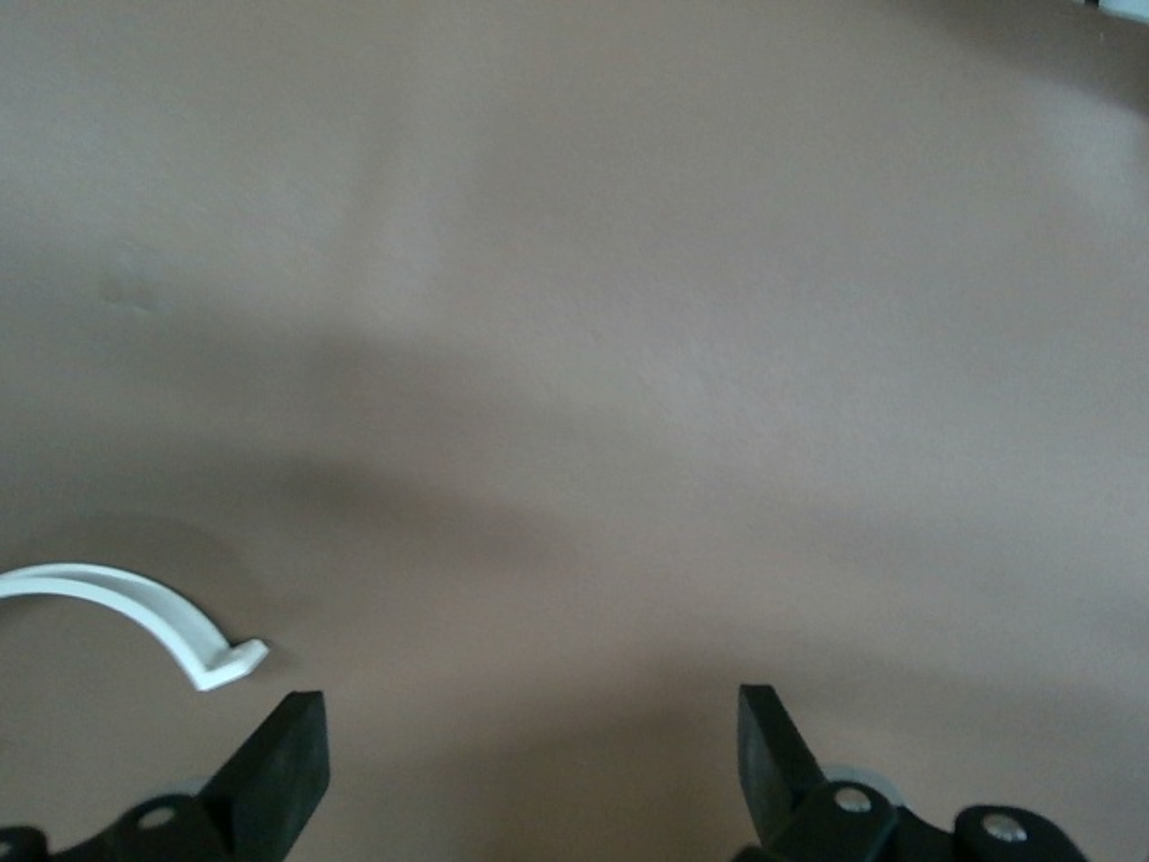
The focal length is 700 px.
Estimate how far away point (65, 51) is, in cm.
31.3
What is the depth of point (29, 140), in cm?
31.6
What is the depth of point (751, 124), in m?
0.354
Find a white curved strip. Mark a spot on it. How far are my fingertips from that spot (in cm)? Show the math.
Where the fingertips would meet: at (536, 701), depth: about 16.4 cm
White curved strip: at (128, 611), depth: about 32.4 cm
Ahead = object depth - fingertip depth = 32.4 - 16.4 = 16.0 cm
Right of the fingertips: about -20.2 cm
Down from the fingertips: about 1.9 cm
Total distance = sqrt(ahead^2 + right^2 + down^2) = sqrt(16.0^2 + (-20.2)^2 + 1.9^2) = 25.8 cm
